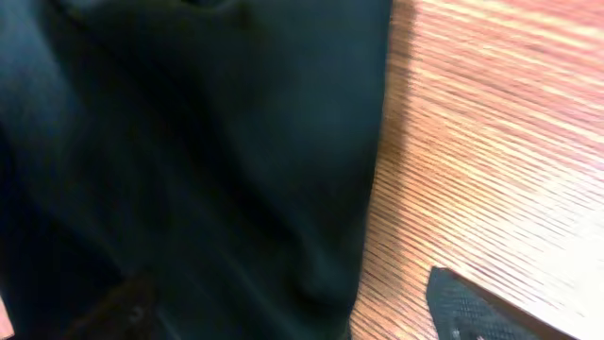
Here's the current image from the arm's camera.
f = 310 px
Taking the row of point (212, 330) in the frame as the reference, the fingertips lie above it.
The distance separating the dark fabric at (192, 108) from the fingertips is 10.4 cm.
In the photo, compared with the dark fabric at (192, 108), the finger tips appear lower.
